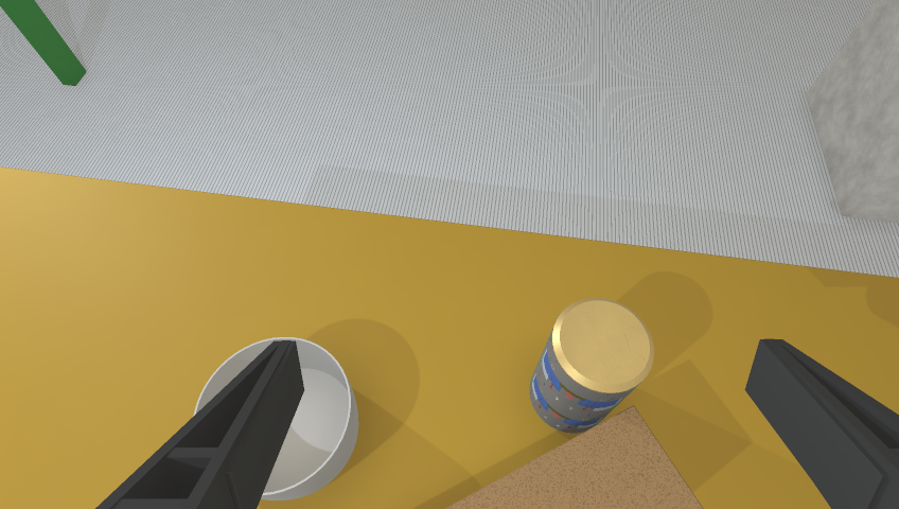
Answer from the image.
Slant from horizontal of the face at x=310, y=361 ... 85 deg
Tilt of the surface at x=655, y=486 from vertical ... 90 deg
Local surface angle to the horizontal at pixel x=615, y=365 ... 0 deg
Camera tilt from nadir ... 31 deg
